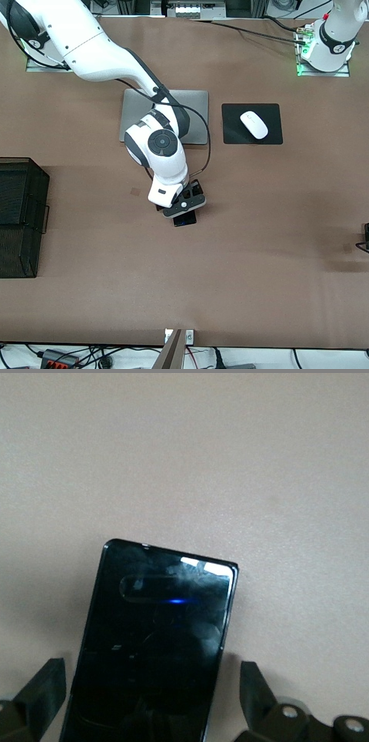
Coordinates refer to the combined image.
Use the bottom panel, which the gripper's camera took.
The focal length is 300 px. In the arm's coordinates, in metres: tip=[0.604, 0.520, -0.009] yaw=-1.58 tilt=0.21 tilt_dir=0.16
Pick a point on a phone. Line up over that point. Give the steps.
Phone: at (153, 642)
Where the gripper would land: (155, 667)
Error right in the picture ≈ 0.002 m
Error up in the picture ≈ 0.017 m
Picture right, in the arm's axes = (cos(yaw), sin(yaw)) = (cos(-1.58), sin(-1.58)) = (-0.009, -1.000)
Picture up, in the arm's axes = (-sin(yaw), cos(yaw)) = (1.000, -0.009)
Move = error right × picture right + error up × picture up = 0.002 × (-0.009, -1.000) + 0.017 × (1.000, -0.009) = (0.017, -0.002) m
Target = tip + move = (0.604, 0.520) + (0.017, -0.002) = (0.621, 0.518) m
Distance to move = √(0.017² + (-0.002)²) = 0.017 m
Already lined up (within 0.02 m)? 0.017 < 0.02, so yes
